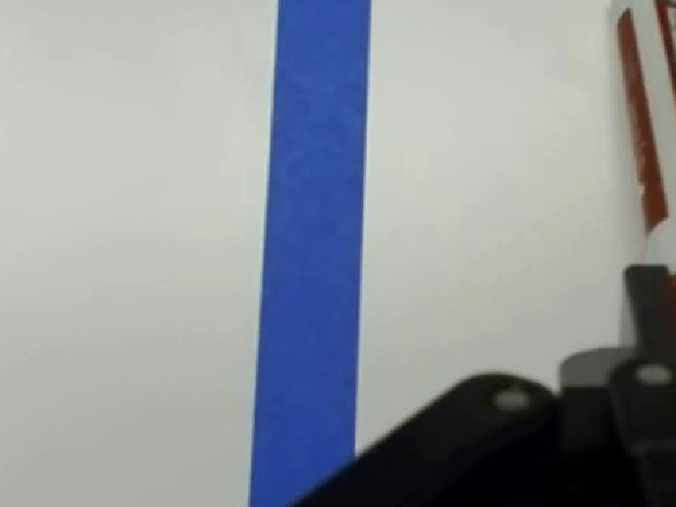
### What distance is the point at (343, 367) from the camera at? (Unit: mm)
~238 mm

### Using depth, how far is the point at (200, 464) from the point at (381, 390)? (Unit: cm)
~4.5 cm

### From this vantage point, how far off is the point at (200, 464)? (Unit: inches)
~9.5 in

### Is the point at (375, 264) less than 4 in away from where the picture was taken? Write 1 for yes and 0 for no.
0

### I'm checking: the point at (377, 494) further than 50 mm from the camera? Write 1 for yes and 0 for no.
1

